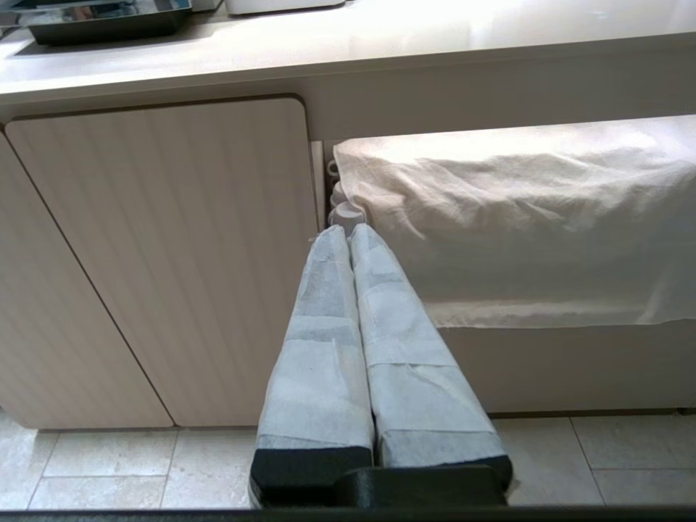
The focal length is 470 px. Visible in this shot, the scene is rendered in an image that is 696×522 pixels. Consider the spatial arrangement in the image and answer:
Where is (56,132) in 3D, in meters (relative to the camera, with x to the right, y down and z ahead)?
(-0.390, -0.173, 0.600)

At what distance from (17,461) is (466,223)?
125.5 centimetres

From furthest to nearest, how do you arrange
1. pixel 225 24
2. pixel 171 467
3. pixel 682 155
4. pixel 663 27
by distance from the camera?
pixel 171 467 > pixel 682 155 > pixel 225 24 > pixel 663 27

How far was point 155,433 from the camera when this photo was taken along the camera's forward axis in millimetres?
1186

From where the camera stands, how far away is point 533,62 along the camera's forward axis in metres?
0.581

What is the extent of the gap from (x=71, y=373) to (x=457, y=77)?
0.980 metres

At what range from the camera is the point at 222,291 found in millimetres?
824

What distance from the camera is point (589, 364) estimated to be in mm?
1033

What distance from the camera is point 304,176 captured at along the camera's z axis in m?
0.666

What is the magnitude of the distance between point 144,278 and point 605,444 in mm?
1099

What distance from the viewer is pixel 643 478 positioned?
110.0 cm

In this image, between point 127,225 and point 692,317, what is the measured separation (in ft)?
3.331

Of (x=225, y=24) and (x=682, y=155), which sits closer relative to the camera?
(x=225, y=24)

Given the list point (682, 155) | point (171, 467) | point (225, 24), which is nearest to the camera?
point (225, 24)

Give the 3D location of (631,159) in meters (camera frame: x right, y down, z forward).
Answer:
(0.516, -0.185, 0.905)

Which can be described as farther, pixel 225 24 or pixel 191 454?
pixel 191 454

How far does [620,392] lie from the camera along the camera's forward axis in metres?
1.120

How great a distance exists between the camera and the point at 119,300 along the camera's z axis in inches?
32.81

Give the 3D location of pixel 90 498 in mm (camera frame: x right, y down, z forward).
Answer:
(-620, 572, 1071)

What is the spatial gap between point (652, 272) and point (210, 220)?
794 mm

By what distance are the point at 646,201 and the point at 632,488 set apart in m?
0.652

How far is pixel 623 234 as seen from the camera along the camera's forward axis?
2.921ft

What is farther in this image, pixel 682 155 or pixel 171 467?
pixel 171 467
